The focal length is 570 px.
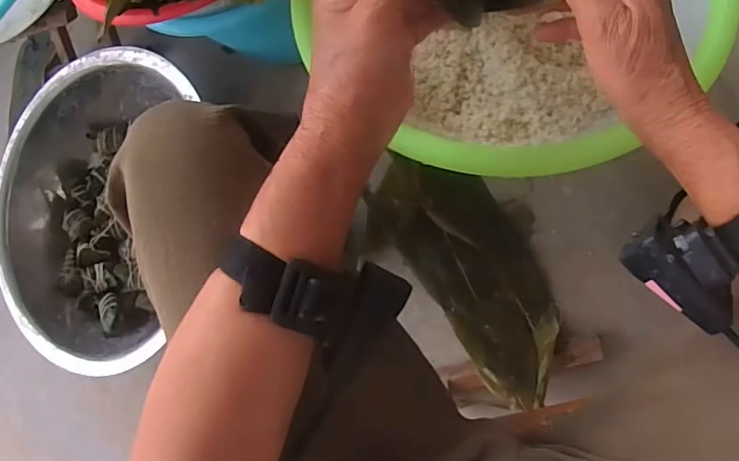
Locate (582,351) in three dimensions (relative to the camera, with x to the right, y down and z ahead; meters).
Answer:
(0.283, 0.161, 0.715)

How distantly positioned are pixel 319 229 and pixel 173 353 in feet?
0.334

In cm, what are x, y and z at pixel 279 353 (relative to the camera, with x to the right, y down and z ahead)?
(-4.9, 6.2, 29.3)

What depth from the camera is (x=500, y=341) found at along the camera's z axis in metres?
0.763

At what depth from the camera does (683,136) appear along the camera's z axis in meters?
0.244

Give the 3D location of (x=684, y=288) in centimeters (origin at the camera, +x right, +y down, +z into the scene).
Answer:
(16.3, 2.7, 26.4)

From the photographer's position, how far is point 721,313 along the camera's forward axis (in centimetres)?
25.8

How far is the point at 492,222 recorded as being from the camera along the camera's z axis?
75.9cm

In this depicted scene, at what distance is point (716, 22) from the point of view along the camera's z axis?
14.66 inches

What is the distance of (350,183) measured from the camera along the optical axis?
0.304 m

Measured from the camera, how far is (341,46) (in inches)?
11.42

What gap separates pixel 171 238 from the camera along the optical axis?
0.335 m

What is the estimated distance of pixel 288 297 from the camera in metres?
0.289
